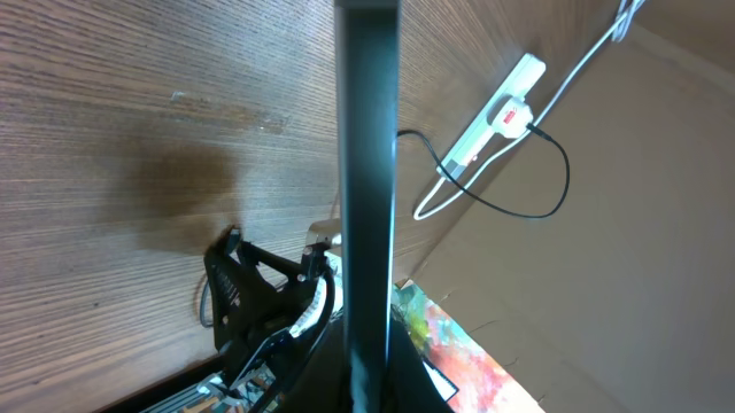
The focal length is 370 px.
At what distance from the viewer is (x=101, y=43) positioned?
157 millimetres

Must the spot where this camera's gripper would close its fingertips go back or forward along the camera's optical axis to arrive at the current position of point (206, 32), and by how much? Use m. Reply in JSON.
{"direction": "forward", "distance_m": 0.090}

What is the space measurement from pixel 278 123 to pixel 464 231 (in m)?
0.792

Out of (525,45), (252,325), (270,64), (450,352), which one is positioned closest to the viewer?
(270,64)

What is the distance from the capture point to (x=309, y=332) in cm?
27.0

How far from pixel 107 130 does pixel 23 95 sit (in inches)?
1.40

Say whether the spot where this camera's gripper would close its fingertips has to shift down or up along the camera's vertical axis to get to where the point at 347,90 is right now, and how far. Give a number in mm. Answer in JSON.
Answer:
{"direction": "up", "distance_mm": 50}

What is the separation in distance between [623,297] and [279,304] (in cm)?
82.3

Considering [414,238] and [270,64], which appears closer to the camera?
[270,64]

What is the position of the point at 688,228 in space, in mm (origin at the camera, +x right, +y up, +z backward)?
(636, -42, -731)

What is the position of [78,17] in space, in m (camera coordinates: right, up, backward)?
(-0.115, 0.075, -0.146)

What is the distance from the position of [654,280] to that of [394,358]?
91.8 centimetres

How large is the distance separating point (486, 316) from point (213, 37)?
939mm

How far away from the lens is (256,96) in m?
0.235

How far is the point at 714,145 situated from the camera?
70.5 cm

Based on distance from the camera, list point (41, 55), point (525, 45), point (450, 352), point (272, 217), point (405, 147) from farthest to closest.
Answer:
1. point (450, 352)
2. point (525, 45)
3. point (405, 147)
4. point (272, 217)
5. point (41, 55)

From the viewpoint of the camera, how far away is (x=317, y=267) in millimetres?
255

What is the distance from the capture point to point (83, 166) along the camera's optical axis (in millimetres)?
189

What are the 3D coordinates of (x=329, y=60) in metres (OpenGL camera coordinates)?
(-0.027, 0.102, -0.257)

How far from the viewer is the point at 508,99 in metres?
0.506

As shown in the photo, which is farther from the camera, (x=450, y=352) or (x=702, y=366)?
(x=450, y=352)

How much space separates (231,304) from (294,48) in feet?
0.625

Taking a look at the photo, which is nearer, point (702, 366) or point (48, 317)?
point (48, 317)

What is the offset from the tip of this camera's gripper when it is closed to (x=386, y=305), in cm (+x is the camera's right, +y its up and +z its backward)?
(0.4, 1.6, 2.8)

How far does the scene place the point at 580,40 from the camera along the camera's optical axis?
64.1 centimetres

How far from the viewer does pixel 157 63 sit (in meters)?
0.179

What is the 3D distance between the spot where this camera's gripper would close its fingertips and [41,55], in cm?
16.8
